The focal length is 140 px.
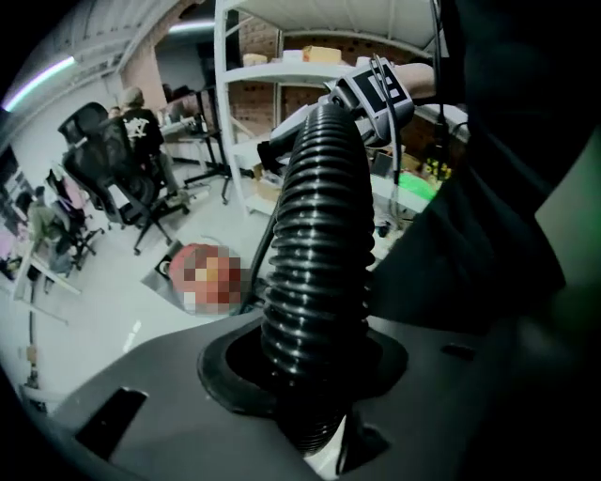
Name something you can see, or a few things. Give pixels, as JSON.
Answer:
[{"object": "ribbed hose", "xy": [319, 253]}]

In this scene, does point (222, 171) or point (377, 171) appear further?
point (222, 171)

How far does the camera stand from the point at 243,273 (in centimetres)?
58.6

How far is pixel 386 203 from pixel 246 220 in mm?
1176

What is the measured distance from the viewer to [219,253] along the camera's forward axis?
53.9cm

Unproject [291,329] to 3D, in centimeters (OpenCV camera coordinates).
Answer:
(-0.7, 5.8, 8.2)

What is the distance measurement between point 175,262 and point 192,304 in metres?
0.181

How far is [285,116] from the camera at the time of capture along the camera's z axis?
1.053 metres

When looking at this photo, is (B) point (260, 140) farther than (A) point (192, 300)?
Yes

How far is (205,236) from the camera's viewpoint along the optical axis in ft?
3.533

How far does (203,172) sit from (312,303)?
2447 millimetres

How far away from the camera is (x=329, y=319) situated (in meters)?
0.080

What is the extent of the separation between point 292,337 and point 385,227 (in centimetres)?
100.7

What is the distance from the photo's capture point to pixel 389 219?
37.05 inches

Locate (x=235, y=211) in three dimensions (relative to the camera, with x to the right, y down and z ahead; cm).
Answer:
(-64.0, -26.4, 127.9)

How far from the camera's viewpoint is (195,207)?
1279 millimetres

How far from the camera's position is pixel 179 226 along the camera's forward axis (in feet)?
3.633

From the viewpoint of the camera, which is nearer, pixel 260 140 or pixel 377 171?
pixel 377 171
